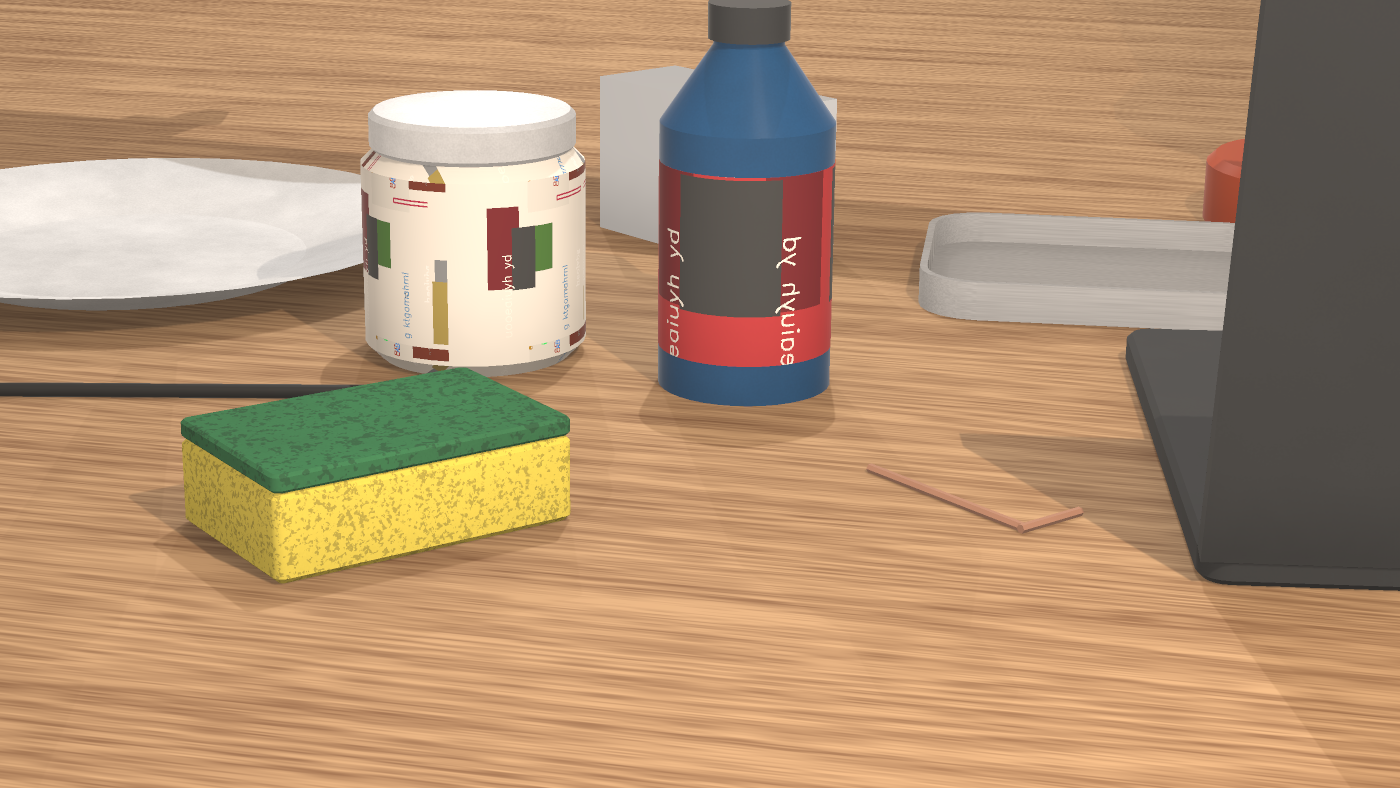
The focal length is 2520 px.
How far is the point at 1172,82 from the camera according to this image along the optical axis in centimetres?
156.4

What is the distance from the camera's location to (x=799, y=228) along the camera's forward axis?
2.971 feet

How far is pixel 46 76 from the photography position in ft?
5.066

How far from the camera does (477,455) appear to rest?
77.6cm

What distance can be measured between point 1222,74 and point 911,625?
3.117 ft

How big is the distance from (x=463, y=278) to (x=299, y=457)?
194 millimetres

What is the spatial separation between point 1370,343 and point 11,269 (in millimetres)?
612

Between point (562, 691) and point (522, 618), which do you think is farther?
point (522, 618)

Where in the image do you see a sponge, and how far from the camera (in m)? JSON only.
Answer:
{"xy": [375, 472], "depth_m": 0.755}

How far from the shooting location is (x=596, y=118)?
1.435m

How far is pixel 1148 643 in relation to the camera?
71.1 cm

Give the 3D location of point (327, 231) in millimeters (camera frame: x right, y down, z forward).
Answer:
(-168, -73, 1138)

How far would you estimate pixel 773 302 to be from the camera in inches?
35.79

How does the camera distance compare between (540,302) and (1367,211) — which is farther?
(540,302)

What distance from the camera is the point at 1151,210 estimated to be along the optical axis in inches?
48.34

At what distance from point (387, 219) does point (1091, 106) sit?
656 millimetres

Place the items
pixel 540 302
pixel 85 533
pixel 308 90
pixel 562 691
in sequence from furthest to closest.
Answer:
pixel 308 90, pixel 540 302, pixel 85 533, pixel 562 691

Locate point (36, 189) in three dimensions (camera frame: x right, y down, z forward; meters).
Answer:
(-0.313, -0.096, 1.188)

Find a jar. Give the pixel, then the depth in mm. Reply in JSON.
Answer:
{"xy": [473, 232], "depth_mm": 928}
